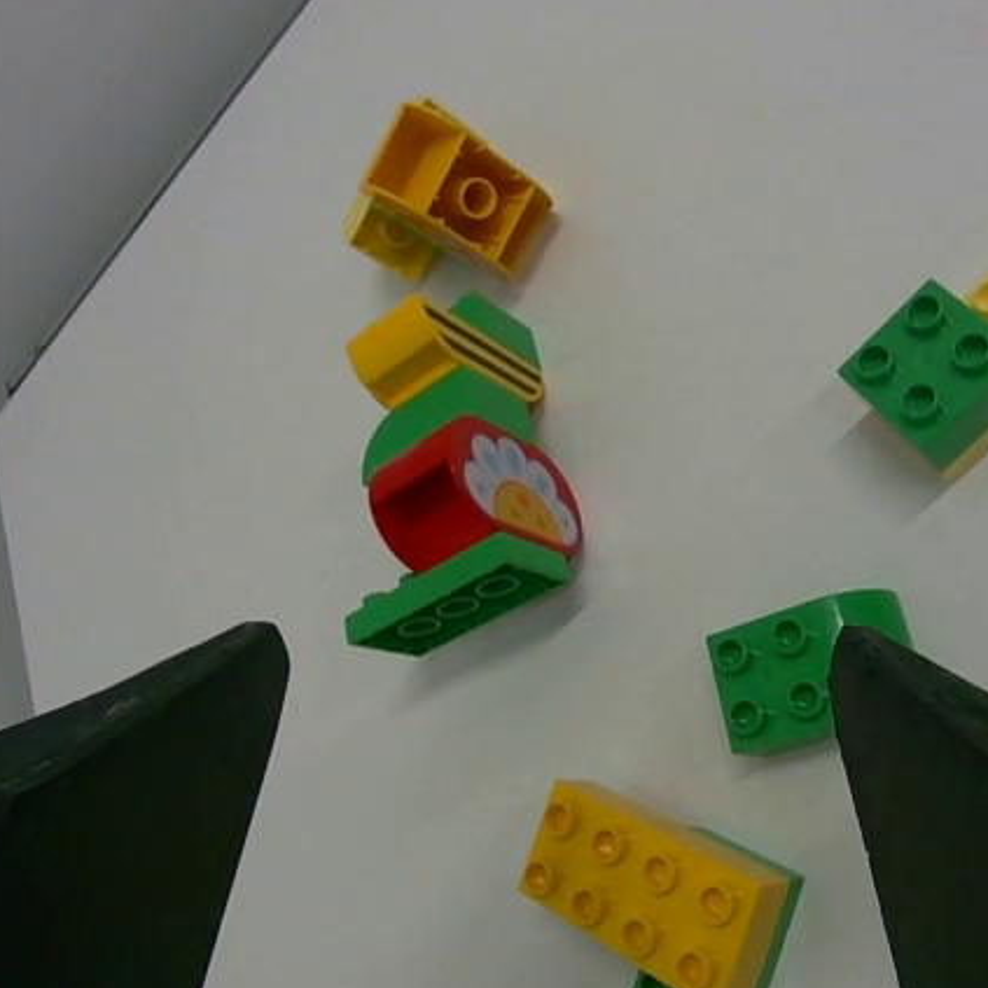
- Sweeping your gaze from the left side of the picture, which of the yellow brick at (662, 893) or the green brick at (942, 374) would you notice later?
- the green brick
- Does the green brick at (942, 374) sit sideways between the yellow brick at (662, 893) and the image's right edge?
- yes
